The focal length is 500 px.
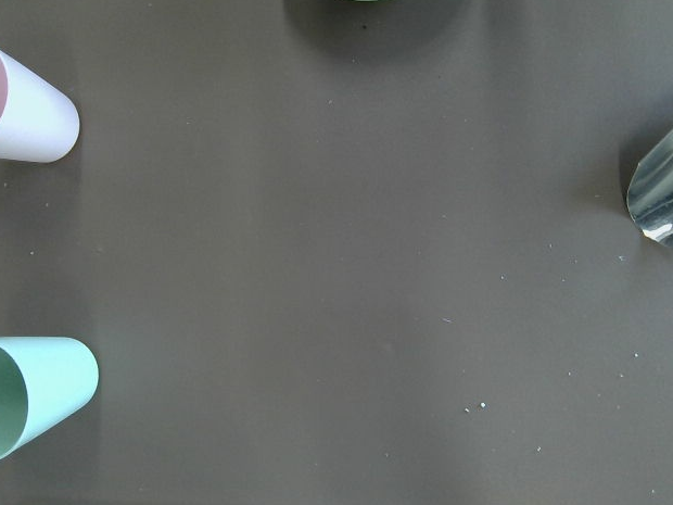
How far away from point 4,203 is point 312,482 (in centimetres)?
32.5

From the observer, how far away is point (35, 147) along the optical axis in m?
0.355

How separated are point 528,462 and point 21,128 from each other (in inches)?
15.74

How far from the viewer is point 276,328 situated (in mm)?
362

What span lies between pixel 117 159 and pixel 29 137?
2.41 inches

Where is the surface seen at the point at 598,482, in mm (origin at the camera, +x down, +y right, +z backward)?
(149, 169, -323)

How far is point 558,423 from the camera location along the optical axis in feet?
1.077

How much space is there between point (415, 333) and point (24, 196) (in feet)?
1.064

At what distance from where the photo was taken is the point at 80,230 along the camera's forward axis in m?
0.390

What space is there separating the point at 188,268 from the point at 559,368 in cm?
26.9

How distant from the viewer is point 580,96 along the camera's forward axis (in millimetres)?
333

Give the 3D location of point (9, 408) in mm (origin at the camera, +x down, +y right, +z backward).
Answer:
(113, -236, -359)

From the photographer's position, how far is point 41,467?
388mm

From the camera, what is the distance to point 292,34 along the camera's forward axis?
367mm

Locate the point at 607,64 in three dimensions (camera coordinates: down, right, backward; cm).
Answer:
(-12.4, 17.8, -33.0)

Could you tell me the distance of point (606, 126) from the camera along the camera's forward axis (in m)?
0.329

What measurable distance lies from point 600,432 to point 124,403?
336mm

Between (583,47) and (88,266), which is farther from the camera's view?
(88,266)

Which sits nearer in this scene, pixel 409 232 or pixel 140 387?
pixel 409 232

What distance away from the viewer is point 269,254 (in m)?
0.364

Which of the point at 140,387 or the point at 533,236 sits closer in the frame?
the point at 533,236
